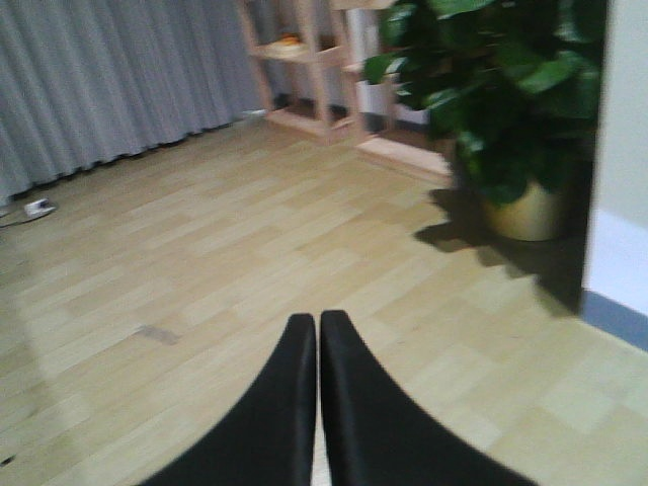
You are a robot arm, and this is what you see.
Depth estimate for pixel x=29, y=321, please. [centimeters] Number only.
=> 179.4
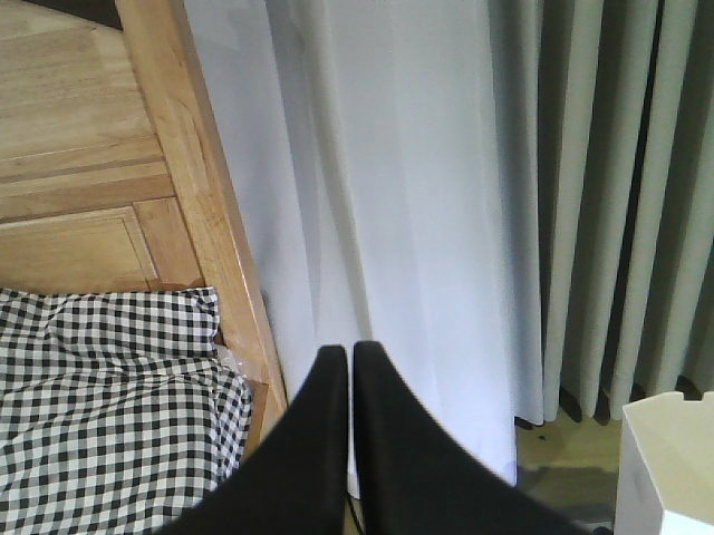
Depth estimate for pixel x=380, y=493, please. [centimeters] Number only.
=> 6.8
